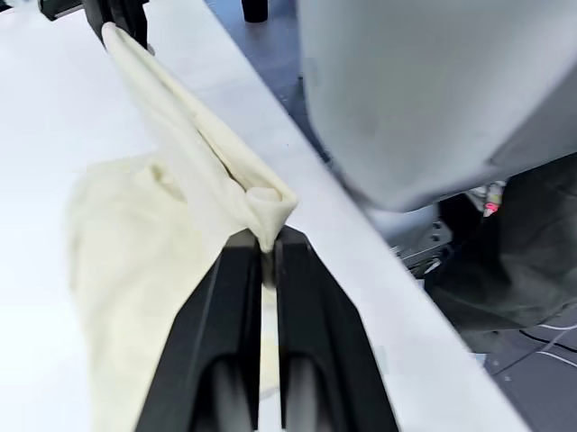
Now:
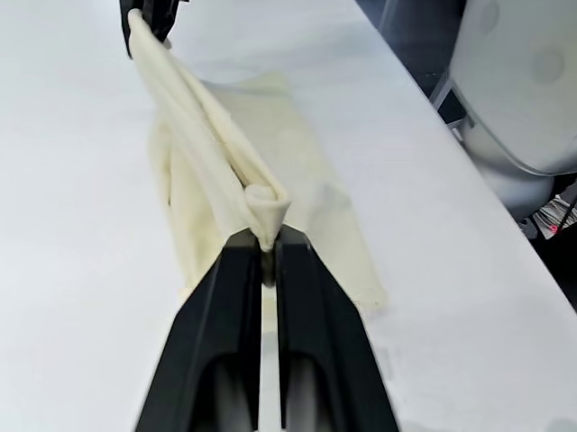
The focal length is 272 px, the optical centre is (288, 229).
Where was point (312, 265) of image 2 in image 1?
on the gripper
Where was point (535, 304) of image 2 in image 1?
[412, 353]
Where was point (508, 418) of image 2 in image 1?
out of view
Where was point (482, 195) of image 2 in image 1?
[358, 238]
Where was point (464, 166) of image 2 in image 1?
[341, 209]
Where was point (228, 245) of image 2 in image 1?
on the gripper
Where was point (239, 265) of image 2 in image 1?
on the gripper
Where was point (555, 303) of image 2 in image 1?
[433, 347]
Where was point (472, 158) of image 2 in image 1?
[348, 198]
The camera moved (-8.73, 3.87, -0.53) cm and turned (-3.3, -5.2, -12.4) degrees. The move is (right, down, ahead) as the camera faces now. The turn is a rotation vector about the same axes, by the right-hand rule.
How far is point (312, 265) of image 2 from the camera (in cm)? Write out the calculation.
In image 1: it moves with the camera, so can't triangulate
Depth by eye ≈ 7.0 cm
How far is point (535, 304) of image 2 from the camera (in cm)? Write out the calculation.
In image 1: (412, 353)
Lens distortion: small
Without the rotation = (412, 353) rotated by (3.3, 5.2, 12.4) degrees = (410, 366)
Parallax in x = 410 − 535 = -125 px
Pixels from centre = 410 − 288 = 122 px
Depth = (focal length × move right − pixels from centre × move ahead) / parallax = (272 × (-8.73) − 122 × (-0.53)) / (-125) = (-2374.56 − (-64.66)) / (-125) = -2309.9 / (-125) = 18.5 cm
